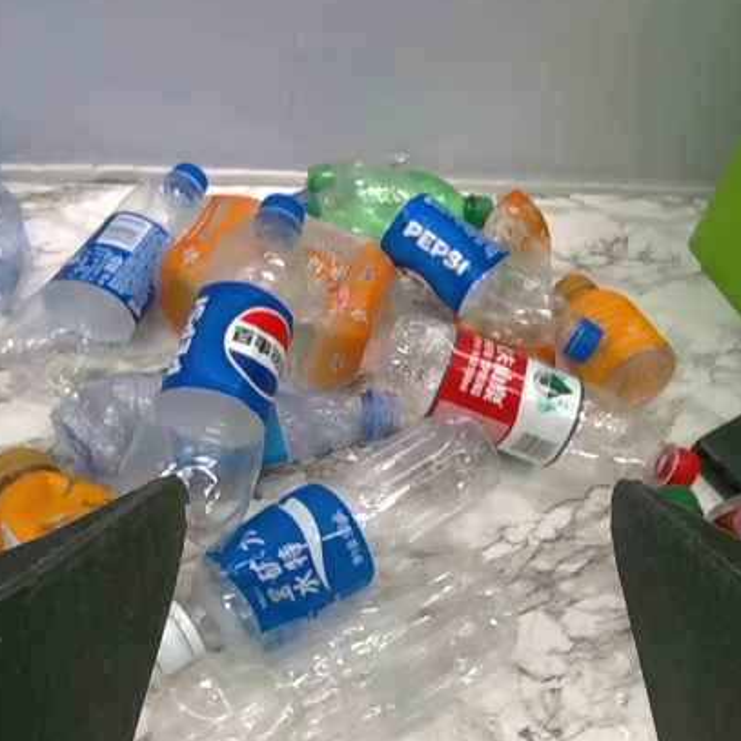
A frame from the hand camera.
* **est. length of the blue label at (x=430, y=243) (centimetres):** 7.5
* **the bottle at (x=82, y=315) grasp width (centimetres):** 5.7
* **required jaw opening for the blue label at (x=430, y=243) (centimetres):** 5.1
